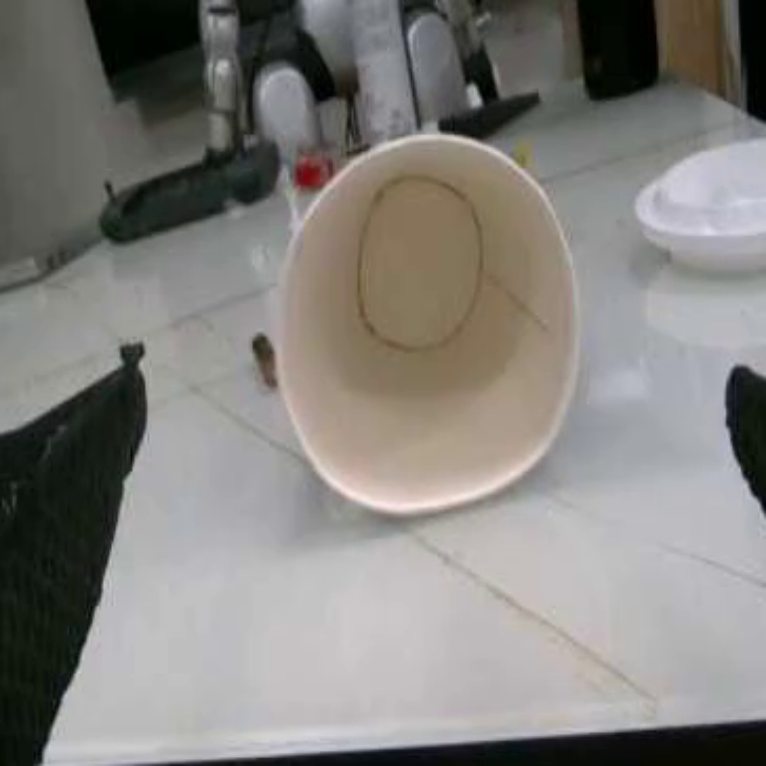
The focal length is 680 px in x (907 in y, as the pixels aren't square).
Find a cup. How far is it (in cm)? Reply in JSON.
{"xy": [428, 339], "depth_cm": 30.3}
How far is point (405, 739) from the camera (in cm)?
15.5
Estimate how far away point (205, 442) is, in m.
0.305
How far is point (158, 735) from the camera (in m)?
0.176
